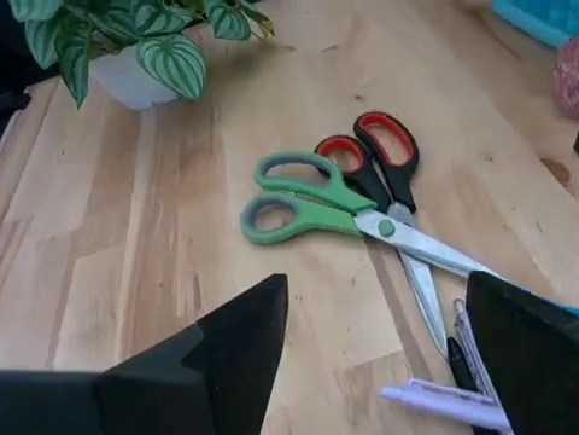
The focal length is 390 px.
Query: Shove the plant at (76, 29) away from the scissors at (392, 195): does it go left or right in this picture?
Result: left
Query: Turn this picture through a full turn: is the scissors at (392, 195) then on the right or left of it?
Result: right
